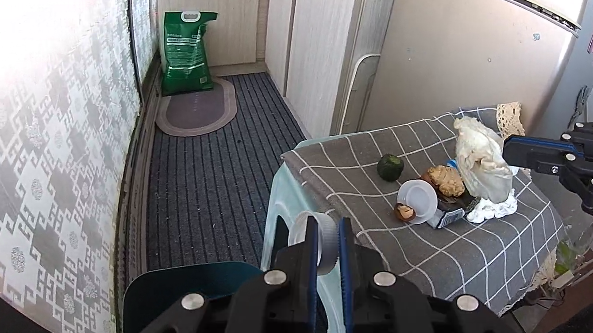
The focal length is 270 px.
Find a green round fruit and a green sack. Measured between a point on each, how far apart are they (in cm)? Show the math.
Green round fruit: at (390, 166), depth ≈ 26.8 cm
Green sack: at (184, 53), depth ≈ 110.2 cm
Gap across the image ≈ 90.4 cm
Depth gap = 110.2 − 26.8 = 83.4 cm
Distance = √(gap across the image² + depth gap²) = √(90.4² + 83.4²) = 123.0 cm
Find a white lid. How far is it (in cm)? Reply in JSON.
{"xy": [416, 197], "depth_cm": 22.8}
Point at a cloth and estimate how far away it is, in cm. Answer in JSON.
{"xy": [441, 253], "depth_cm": 19.8}
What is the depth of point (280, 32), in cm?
109.3
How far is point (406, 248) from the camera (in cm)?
20.3
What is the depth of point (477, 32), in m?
0.36
